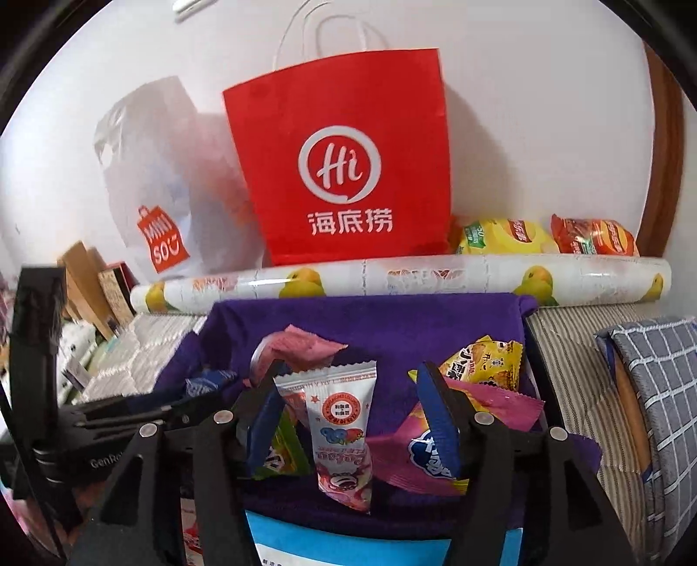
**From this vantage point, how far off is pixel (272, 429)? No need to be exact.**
3 in.

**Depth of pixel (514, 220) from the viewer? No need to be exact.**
12 in.

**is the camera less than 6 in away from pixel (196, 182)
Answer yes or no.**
No.

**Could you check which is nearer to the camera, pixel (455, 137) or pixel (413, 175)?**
Pixel (413, 175).

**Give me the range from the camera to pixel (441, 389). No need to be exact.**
4 in.

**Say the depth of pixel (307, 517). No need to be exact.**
5 in.

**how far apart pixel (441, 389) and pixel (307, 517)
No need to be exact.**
5 in.

